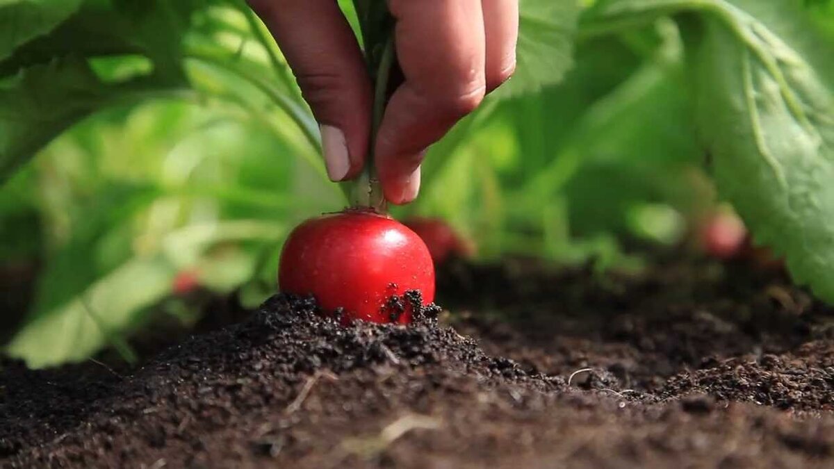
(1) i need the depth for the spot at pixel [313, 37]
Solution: 311 millimeters.
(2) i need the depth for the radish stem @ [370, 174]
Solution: 339 millimeters.
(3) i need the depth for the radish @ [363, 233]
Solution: 330 millimeters.
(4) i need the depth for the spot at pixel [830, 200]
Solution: 383 millimeters.
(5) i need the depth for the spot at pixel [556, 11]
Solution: 378 millimeters.
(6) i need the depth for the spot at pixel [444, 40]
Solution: 291 millimeters.
